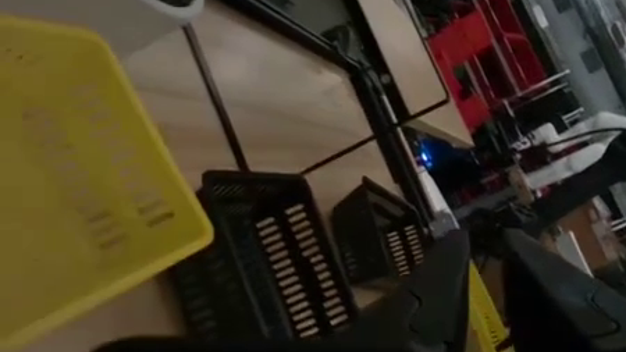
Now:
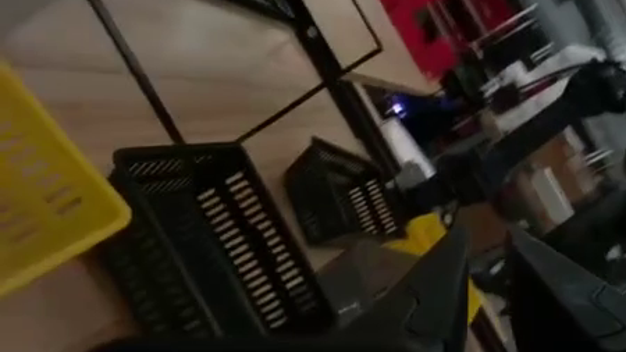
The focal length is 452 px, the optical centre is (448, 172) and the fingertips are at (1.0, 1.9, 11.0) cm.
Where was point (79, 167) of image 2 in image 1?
[175, 183]
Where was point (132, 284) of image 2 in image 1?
[196, 303]
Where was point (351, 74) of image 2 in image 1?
[416, 121]
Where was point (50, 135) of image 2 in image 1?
[158, 151]
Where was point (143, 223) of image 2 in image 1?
[220, 243]
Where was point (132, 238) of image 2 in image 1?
[205, 258]
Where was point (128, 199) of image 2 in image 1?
[212, 219]
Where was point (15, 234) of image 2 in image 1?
[104, 241]
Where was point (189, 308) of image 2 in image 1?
[251, 334]
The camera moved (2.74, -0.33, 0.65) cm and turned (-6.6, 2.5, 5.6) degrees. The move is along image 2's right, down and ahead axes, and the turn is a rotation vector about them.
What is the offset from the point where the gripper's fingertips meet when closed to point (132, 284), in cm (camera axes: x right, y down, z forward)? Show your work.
Match in image 1: (196, 303)
Lens distortion: small
With the camera's turn undone = (196, 303) rotated by (6.6, -2.5, -5.6) degrees = (189, 275)
Parallax in x = 189 - 132 = 57 px
Pixels from centre = 189 - 448 = -259 px
Depth = (focal length × move right - pixels from centre × move ahead) / parallax = (452 × 2.74 - (-259) × 0.65) / 57 = (1238.48 - (-168.35)) / 57 = 1406.83 / 57 = 24.7 cm
Right of the camera ≈ -17.5 cm
Down from the camera ≈ 6.2 cm
Offset = (right, down, depth) - fingertips = (-17.5, 6.2, 24.7) - (1.0, 1.9, 11.0) = (-18.5, 4.3, 13.7) cm
Is that point where the fingertips would close? no
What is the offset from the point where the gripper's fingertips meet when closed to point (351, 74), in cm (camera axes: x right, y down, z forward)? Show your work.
Match in image 1: (416, 121)
Lens distortion: small
With the camera's turn undone = (416, 121) rotated by (6.6, -2.5, -5.6) degrees = (388, 72)
Parallax in x = 388 - 351 = 37 px
Pixels from centre = 388 - 448 = -60 px
Depth = (focal length × move right - pixels from centre × move ahead) / parallax = (452 × 2.74 - (-60) × 0.65) / 37 = (1238.48 - (-39)) / 37 = 1277.48 / 37 = 34.5 cm
Right of the camera = (x - centre x) × depth / focal length = (351 - 448) × 34.5 / 452 = -7.4 cm
Down from the camera = (y - centre y) × depth / focal length = (74 - 172) × 34.5 / 452 = -7.5 cm
Offset = (right, down, depth) - fingertips = (-7.4, -7.5, 34.5) - (1.0, 1.9, 11.0) = (-8.4, -9.4, 23.5) cm
Is that point where the fingertips would close? no
